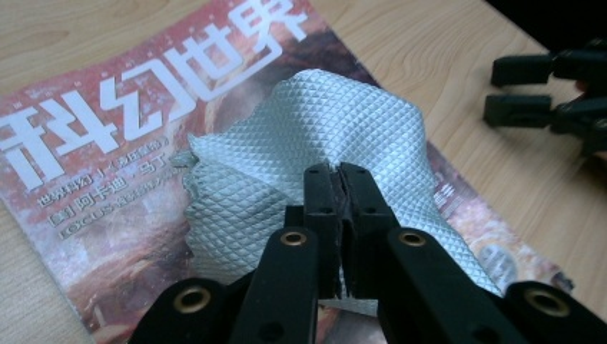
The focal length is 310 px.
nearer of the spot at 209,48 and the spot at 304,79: the spot at 304,79
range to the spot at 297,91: 0.115 meters
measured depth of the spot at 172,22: 0.206 meters
